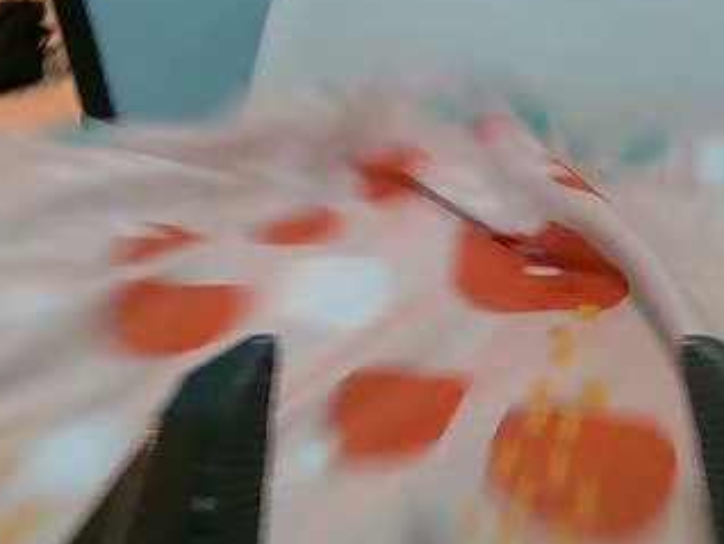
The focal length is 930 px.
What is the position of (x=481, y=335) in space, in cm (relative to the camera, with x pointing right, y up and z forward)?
(3.2, -1.7, 24.6)

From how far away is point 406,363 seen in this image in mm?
237

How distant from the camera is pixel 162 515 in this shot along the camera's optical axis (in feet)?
0.265

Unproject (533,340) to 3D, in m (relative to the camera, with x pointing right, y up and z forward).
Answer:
(0.045, -0.018, 0.241)

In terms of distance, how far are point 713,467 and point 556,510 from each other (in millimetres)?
90

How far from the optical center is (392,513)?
7.65 inches

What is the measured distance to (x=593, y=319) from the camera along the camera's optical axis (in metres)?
0.245

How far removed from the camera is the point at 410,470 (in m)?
0.204

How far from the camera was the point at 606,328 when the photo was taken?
9.41 inches

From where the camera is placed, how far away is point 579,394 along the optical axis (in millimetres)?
217

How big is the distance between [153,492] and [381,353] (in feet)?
0.526

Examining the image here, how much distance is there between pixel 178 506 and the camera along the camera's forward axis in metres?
0.082

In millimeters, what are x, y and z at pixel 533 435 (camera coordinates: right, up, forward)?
(39, -37, 208)

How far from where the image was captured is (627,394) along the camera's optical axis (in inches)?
8.39
